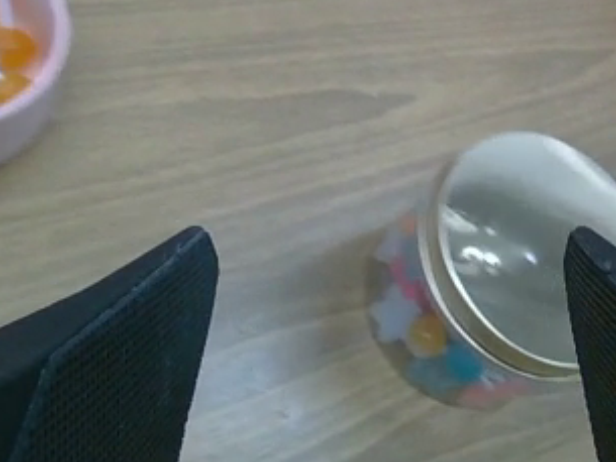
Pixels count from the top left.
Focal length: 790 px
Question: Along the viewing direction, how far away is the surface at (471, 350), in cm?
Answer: 24.1 centimeters

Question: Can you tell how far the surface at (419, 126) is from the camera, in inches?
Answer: 13.2 inches

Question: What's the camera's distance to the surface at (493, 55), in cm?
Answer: 36.8 centimeters

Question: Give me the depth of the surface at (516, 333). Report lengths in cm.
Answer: 23.5 centimeters

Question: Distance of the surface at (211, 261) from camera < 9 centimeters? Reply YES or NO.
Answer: NO

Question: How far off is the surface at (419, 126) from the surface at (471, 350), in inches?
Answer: 4.9 inches

